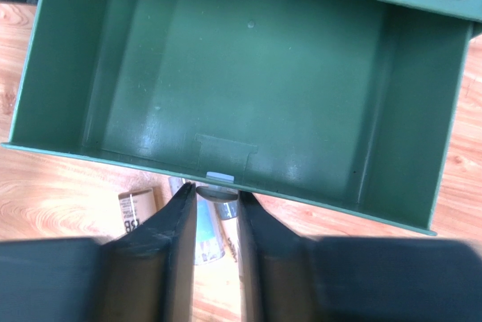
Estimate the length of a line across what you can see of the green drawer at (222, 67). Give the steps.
Physical size ≈ 18.3 cm
Edges: (33, 28), (453, 115)
Apparent size = √((453 - 33)² + (115 - 28)²) = 429 px
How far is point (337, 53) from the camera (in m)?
0.176
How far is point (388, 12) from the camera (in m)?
0.170
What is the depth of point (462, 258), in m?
0.033
